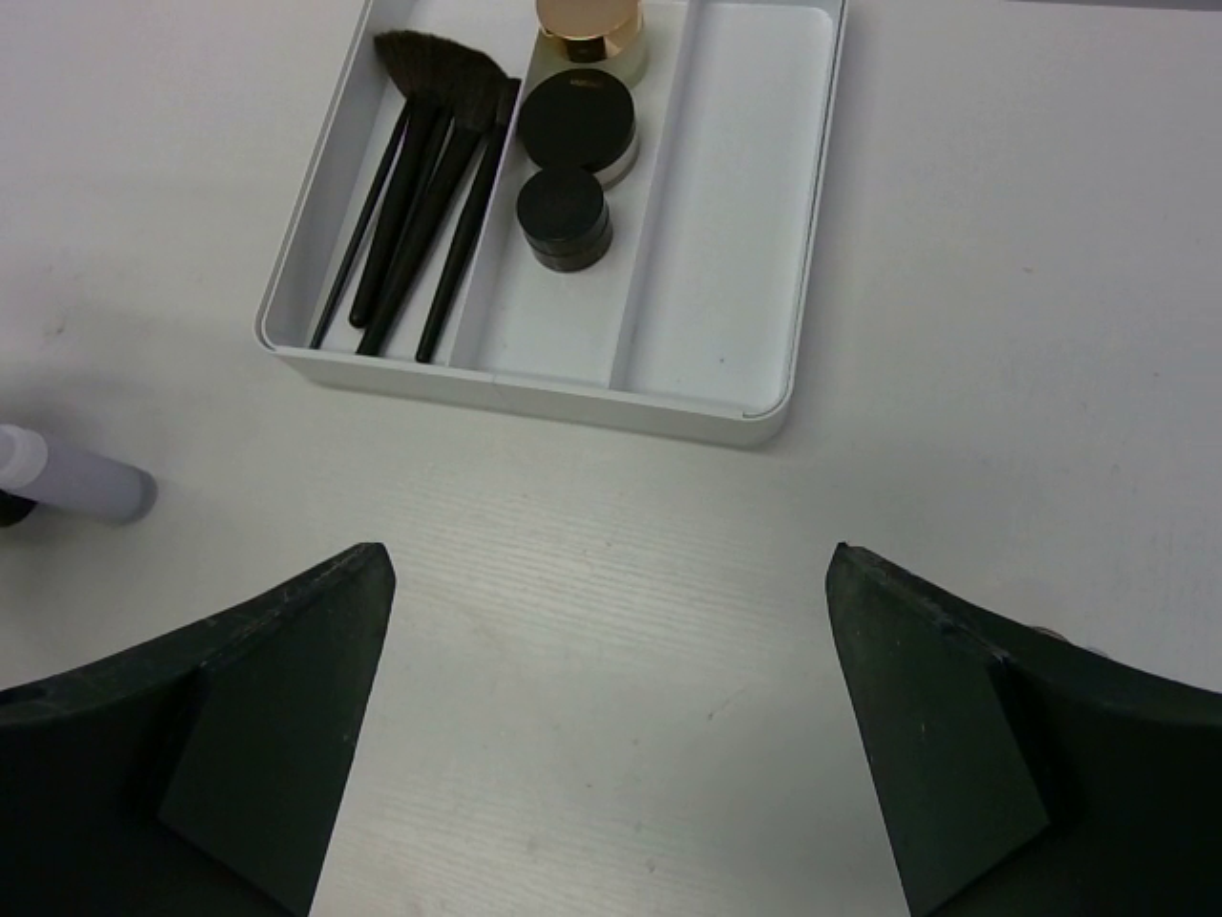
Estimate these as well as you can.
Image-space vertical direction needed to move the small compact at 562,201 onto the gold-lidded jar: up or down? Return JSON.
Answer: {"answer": "up"}
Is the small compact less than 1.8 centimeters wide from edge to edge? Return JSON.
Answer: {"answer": false}
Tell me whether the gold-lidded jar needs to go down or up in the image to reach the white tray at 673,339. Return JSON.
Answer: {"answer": "down"}
